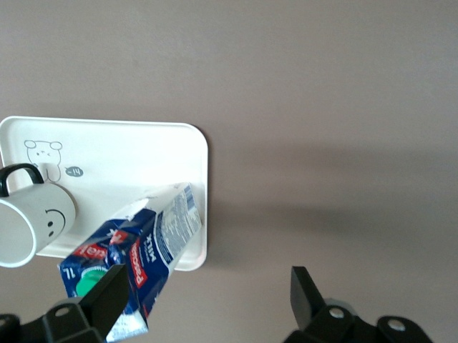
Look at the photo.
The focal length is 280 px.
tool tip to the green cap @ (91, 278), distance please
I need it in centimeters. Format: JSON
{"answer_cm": 11.3}
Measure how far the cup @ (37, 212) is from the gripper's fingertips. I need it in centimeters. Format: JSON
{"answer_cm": 30.4}
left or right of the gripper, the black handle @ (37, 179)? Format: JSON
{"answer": "left"}
